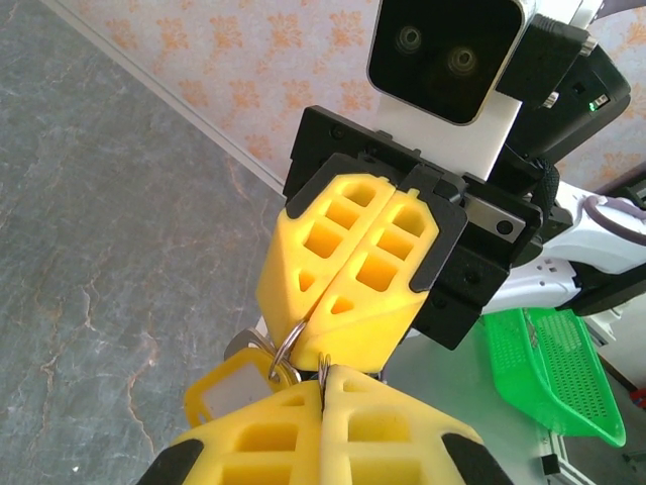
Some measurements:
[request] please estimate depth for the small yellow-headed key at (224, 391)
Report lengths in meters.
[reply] Roughly 0.112 meters.
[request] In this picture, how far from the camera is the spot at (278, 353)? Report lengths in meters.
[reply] About 0.101 meters from the camera.
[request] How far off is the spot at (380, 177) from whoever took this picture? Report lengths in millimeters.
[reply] 136 millimeters.
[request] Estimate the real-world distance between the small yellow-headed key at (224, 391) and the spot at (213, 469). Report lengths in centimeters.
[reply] My estimate is 5.7 centimeters.
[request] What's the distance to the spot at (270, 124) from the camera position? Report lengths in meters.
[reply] Roughly 0.680 meters.
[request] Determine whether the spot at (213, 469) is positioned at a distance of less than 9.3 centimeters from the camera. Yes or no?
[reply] Yes
